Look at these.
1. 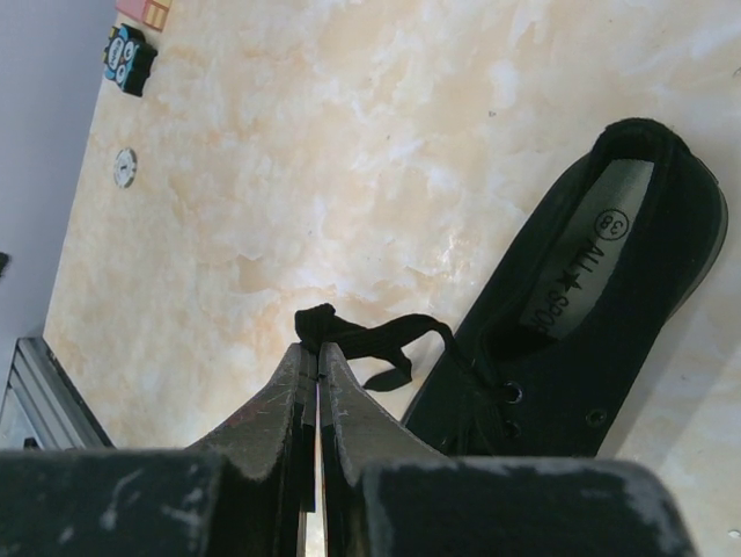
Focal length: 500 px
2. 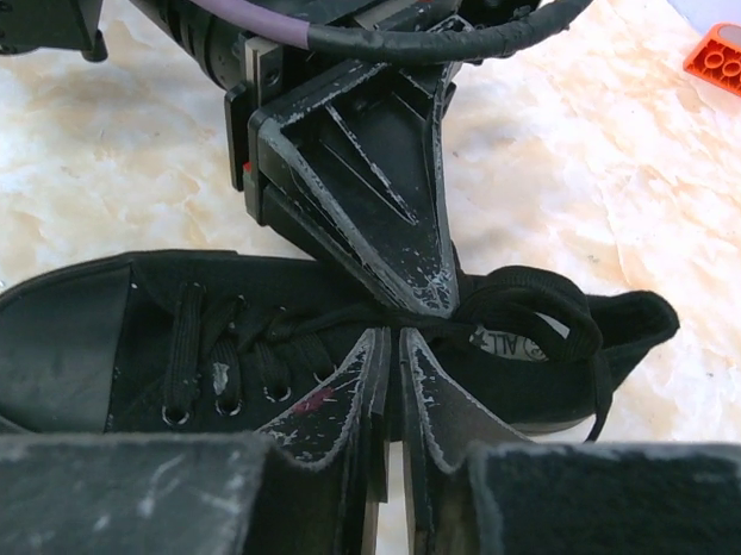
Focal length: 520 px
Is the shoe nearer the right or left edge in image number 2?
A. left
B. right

A.

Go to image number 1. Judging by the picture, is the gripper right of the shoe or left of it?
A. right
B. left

B.

